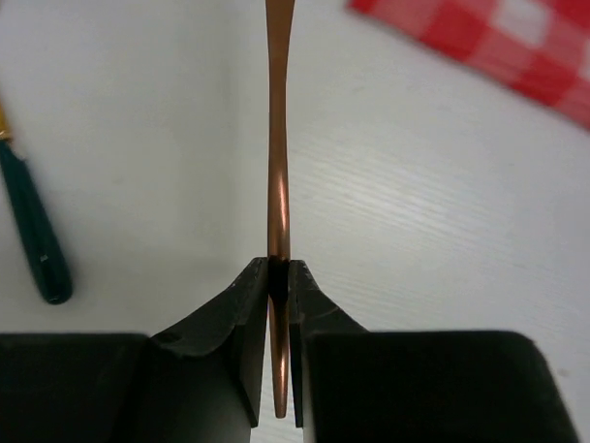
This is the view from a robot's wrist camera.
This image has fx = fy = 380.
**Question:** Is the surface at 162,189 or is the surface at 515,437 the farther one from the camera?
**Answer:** surface at 162,189

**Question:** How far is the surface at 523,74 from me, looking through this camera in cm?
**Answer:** 22.1

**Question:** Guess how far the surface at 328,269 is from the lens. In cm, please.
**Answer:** 21.4

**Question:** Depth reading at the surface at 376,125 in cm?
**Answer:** 21.9

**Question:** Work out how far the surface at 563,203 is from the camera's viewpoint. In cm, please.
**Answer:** 24.2

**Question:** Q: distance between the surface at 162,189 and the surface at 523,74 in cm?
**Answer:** 21.8

